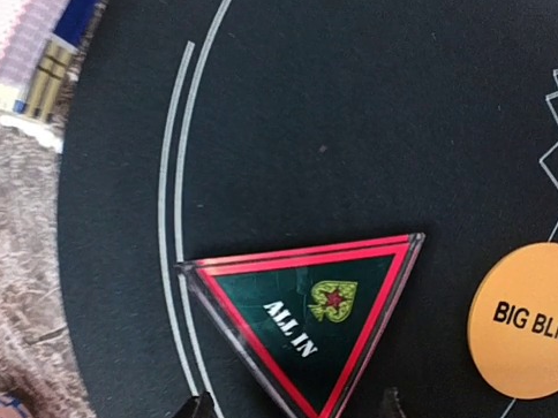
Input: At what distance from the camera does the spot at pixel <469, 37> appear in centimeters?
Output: about 10.7 centimeters
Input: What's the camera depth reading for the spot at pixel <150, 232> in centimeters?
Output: about 12.1 centimeters
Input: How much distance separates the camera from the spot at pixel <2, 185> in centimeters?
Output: about 13.6 centimeters
